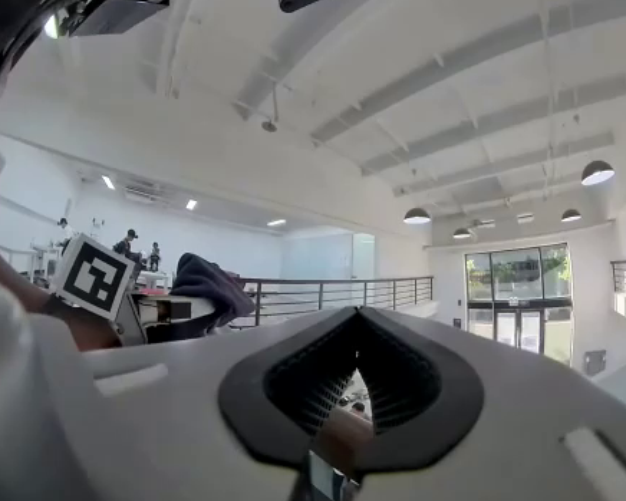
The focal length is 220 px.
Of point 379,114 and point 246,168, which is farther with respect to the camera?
point 246,168

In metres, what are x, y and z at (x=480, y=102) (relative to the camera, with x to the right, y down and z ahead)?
(2.118, -1.882, 1.859)

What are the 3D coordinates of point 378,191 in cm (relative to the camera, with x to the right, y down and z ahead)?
(142.5, -129.1, 452.9)

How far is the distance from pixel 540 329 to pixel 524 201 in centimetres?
335.1

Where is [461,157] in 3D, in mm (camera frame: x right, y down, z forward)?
(2600, -1604, 3020)

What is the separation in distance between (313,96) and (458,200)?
13.783 feet

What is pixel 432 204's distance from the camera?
4908 millimetres

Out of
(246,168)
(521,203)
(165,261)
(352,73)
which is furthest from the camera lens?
(165,261)

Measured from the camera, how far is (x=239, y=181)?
2886 millimetres

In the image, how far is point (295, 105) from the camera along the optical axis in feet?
8.544

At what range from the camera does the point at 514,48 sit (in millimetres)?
918

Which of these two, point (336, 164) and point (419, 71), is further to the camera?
point (336, 164)

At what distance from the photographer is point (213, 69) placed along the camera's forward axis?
1.946m

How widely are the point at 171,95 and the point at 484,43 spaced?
3747mm

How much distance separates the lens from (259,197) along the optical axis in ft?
10.059

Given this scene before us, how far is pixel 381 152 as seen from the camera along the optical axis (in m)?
3.500

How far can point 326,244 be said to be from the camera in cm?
599.6

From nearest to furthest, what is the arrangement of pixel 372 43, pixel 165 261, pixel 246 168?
1. pixel 372 43
2. pixel 246 168
3. pixel 165 261

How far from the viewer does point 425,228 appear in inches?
223.47

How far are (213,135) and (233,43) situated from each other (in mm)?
1242

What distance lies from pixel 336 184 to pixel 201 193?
2282 millimetres

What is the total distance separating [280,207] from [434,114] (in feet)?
8.667

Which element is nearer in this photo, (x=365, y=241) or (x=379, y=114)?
(x=379, y=114)
